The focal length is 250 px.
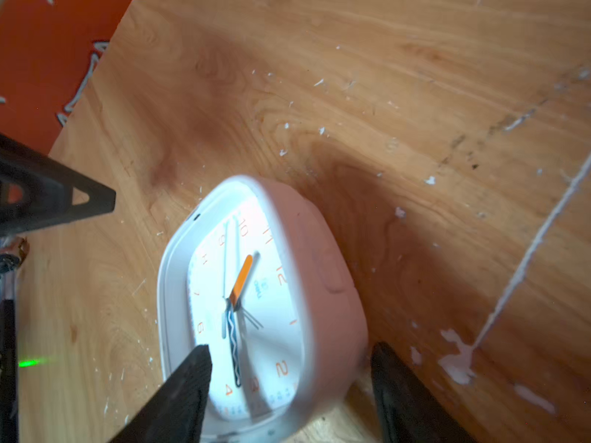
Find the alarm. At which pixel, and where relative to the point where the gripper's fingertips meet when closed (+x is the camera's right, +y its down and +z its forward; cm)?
[252, 287], offset (-2.1, -1.8, 2.7)

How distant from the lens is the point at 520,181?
97 mm

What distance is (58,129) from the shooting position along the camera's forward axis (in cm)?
42.9

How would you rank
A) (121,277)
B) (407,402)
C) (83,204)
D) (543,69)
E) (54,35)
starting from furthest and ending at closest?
1. (54,35)
2. (121,277)
3. (83,204)
4. (543,69)
5. (407,402)

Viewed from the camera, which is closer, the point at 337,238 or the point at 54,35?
the point at 337,238

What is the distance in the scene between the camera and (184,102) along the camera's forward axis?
235mm

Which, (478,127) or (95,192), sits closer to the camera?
(478,127)

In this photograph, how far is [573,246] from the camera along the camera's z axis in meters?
0.086

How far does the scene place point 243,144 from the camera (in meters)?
0.180

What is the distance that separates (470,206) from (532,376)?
5.7 cm

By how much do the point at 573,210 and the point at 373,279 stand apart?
0.240 feet

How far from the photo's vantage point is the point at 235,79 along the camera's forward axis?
0.202 m

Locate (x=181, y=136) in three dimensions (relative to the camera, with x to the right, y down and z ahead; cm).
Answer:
(-10.4, -7.2, 22.3)

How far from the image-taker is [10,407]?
0.274 meters

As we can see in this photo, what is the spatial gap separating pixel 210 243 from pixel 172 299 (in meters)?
0.038

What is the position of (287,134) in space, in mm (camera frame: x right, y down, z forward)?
(-6, -53, 161)

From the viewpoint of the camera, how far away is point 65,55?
1.285 ft

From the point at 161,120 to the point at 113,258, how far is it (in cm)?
13.5
